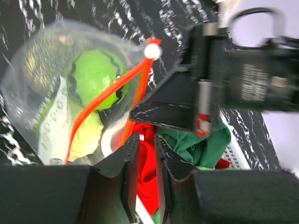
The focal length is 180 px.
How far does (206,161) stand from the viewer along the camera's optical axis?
0.389 m

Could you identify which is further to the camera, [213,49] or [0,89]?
[0,89]

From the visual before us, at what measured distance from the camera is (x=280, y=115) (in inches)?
25.33

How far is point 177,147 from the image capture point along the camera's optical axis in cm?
32.8

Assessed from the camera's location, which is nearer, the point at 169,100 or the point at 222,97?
the point at 222,97

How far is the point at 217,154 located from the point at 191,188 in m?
0.384

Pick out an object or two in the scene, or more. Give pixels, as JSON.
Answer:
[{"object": "bright green toy ball", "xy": [96, 79]}]

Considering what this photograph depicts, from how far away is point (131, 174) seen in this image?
3.06 inches

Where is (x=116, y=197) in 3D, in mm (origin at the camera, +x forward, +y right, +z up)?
(53, -10, -24)

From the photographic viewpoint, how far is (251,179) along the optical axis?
0.033m

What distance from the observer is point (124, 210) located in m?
0.067

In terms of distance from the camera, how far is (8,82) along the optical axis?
32.1cm

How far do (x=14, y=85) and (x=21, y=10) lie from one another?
0.492 ft

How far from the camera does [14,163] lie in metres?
0.307

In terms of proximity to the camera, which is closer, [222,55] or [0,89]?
[222,55]

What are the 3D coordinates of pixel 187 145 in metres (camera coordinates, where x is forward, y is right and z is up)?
(0.342, 0.071, -0.060)

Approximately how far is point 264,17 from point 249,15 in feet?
0.167

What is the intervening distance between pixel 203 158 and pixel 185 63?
0.270m
